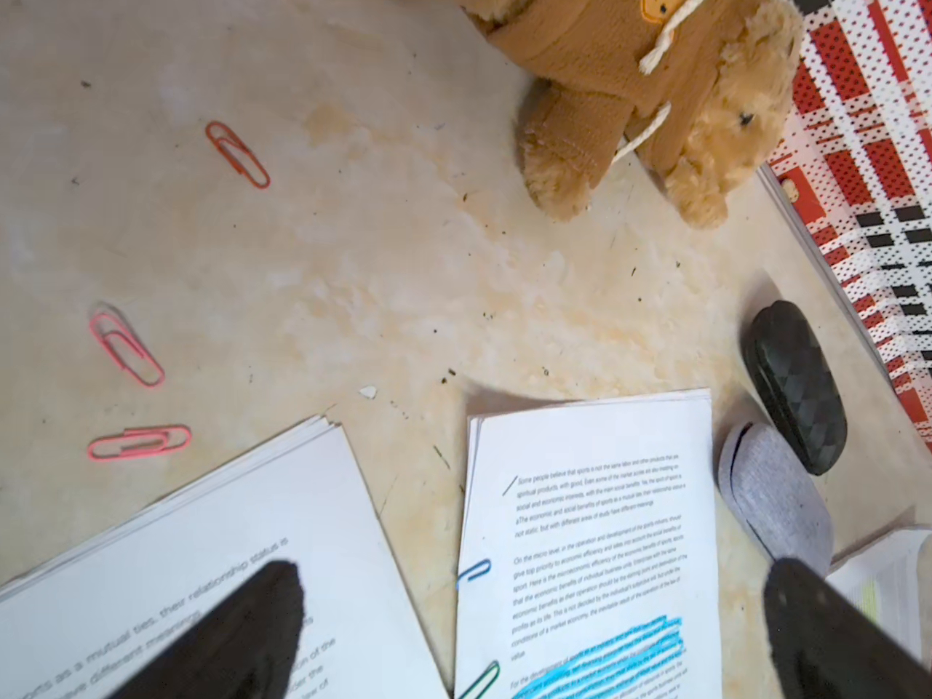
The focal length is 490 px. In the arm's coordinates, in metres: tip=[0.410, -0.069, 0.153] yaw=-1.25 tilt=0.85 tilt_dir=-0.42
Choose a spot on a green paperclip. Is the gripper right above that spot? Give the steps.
Green paperclip: pixel (477, 684)
Spot straight below the gripper: (326, 472)
Gap right in the image ≈ 0.076 m
Gap up in the image ≈ -0.103 m
Image right, in the arm's axes = (cos(yaw), sin(yaw)) = (cos(-1.25), sin(-1.25)) = (0.315, -0.949)
Image up, in the arm's axes = (-sin(yaw), cos(yaw)) = (0.949, 0.315)
Move = gap right × image right + gap up × image up = 0.076 × (0.315, -0.949) + (-0.103) × (0.949, 0.315) = (-0.074, -0.105) m
Goal = tip + move = (0.410, -0.069) + (-0.074, -0.105) = (0.336, -0.174) m
Distance to move = √((-0.074)² + (-0.105)²) = 0.128 m
Lined up (within 0.02 m)? 0.128 ≥ 0.02, so no
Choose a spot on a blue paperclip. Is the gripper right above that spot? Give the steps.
Blue paperclip: pixel (474, 570)
Spot straight below the gripper: (326, 472)
Gap right in the image ≈ 0.071 m
Gap up in the image ≈ -0.052 m
Image right, in the arm's axes = (cos(yaw), sin(yaw)) = (cos(-1.25), sin(-1.25)) = (0.315, -0.949)
Image up, in the arm's axes = (-sin(yaw), cos(yaw)) = (0.949, 0.315)
Move = gap right × image right + gap up × image up = 0.071 × (0.315, -0.949) + (-0.052) × (0.949, 0.315) = (-0.027, -0.084) m
Goal = tip + move = (0.410, -0.069) + (-0.027, -0.084) = (0.383, -0.153) m
Distance to move = √((-0.027)² + (-0.084)²) = 0.088 m
Lined up (within 0.02 m)? 0.088 ≥ 0.02, so no
